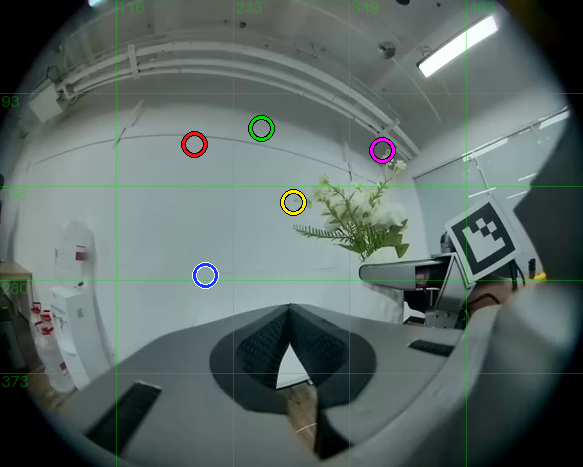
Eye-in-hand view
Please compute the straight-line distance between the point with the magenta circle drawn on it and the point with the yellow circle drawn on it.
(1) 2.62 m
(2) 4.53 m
1
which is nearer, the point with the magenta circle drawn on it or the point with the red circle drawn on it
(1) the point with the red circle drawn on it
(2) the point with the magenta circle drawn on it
1
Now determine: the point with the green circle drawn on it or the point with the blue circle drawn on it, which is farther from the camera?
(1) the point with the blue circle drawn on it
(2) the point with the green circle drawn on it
2
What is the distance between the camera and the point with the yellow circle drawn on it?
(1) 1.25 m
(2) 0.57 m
1
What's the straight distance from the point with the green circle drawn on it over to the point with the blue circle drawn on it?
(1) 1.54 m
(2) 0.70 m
1
